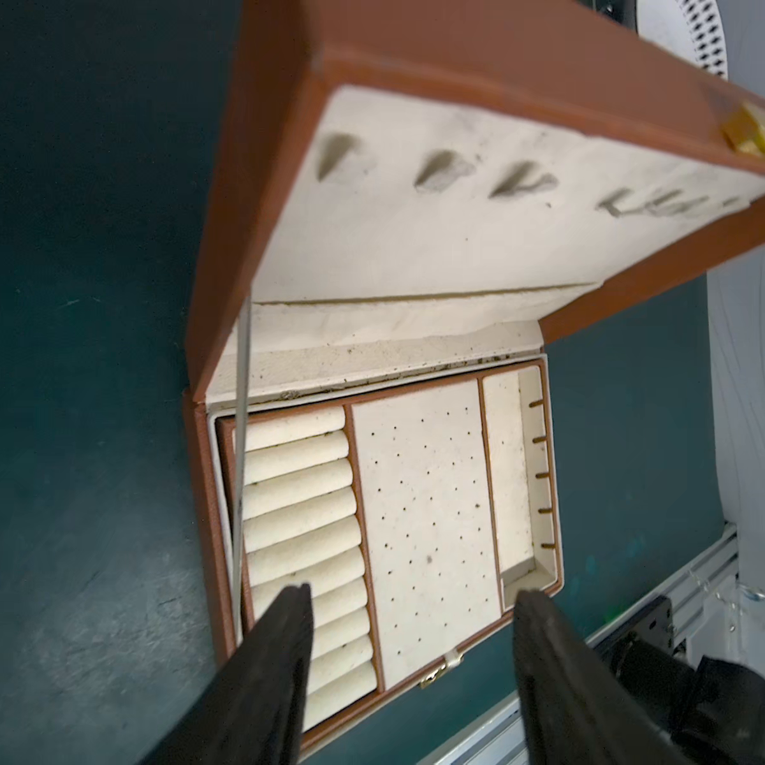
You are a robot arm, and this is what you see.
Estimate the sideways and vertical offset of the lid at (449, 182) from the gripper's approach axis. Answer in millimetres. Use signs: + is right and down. 8, -79
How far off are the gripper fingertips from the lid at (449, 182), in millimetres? 95
